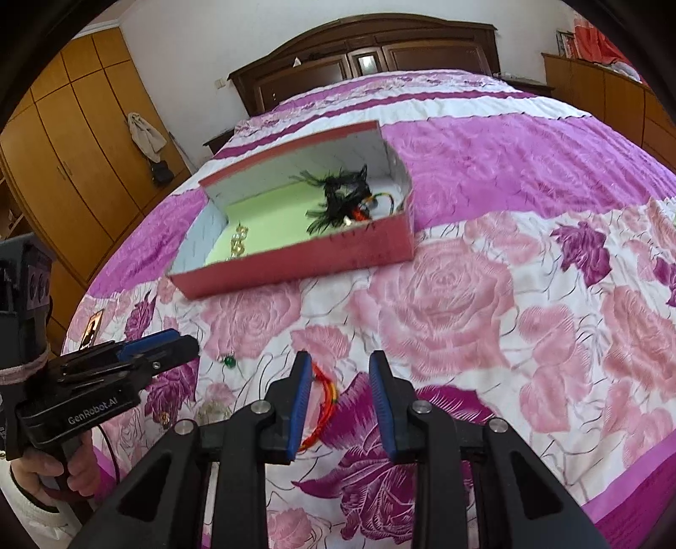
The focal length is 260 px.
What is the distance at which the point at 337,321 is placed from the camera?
0.199 metres

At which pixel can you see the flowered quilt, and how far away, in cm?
(486,296), 16.6 cm

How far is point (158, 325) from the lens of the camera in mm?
268

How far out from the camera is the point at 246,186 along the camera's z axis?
0.335m

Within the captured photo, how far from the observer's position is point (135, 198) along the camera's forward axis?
1.511m

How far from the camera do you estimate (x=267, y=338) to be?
0.212 meters

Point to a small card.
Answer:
[92, 328]

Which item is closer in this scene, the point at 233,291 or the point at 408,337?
the point at 408,337

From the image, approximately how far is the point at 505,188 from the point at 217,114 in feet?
7.782

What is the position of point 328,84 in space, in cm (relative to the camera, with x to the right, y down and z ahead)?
(-7.4, -147.0, 138.8)

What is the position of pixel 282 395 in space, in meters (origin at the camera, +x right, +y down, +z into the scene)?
(-0.020, 0.036, 0.086)

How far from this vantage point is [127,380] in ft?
0.334

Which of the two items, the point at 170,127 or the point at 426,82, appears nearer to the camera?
the point at 426,82

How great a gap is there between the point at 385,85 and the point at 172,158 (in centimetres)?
199.3

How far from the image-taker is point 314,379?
0.169 metres

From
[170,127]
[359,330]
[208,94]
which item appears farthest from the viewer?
[170,127]

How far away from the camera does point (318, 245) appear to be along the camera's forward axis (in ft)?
0.679

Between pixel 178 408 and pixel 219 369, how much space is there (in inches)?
2.36

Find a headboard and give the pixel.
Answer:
[368, 55]

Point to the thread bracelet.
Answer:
(329, 405)

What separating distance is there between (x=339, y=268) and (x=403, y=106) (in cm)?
66.7
